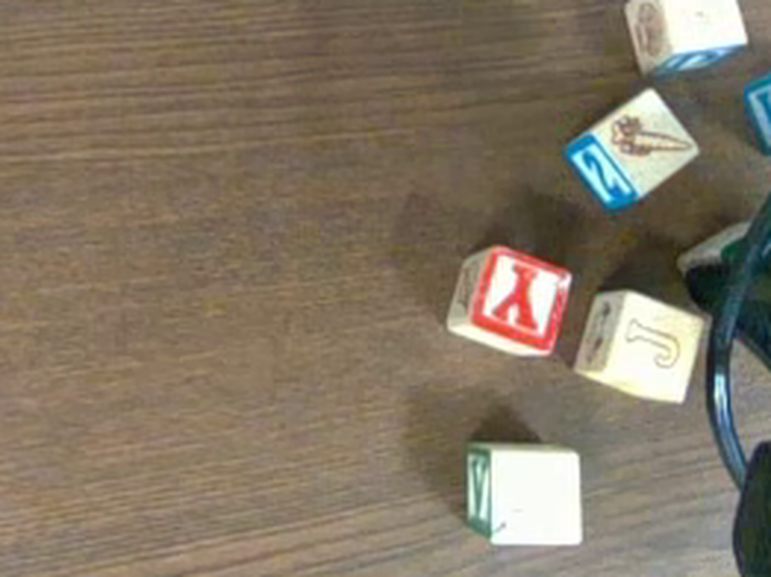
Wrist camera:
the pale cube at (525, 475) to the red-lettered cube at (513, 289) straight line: 2.4 inches
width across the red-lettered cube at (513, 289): 1.4 inches
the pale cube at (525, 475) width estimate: 1.4 inches
